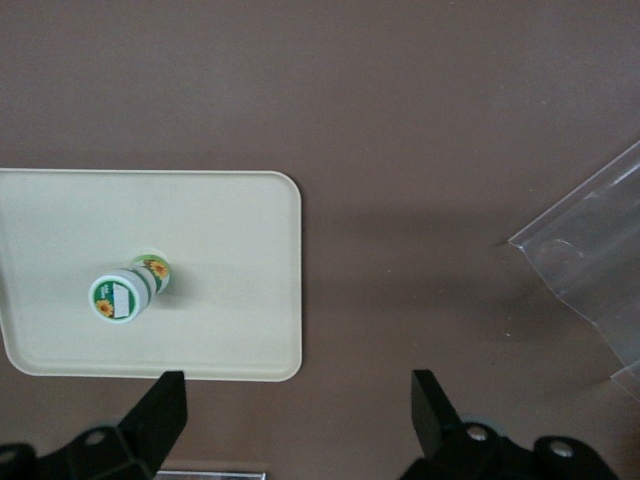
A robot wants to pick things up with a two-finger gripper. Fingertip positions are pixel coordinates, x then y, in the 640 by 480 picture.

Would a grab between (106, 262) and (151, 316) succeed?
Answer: Yes

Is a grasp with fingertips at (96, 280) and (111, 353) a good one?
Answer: No

